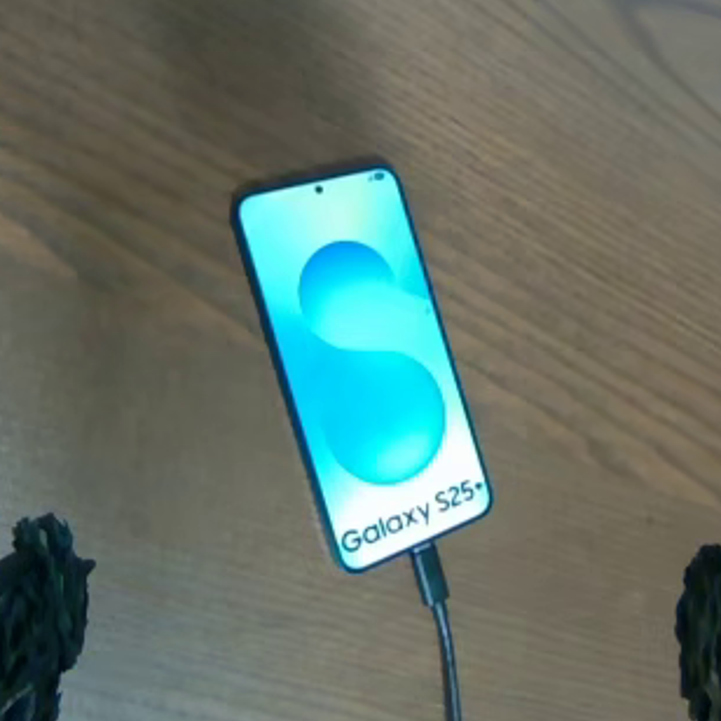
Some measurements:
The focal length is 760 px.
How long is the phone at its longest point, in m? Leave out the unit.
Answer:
0.158
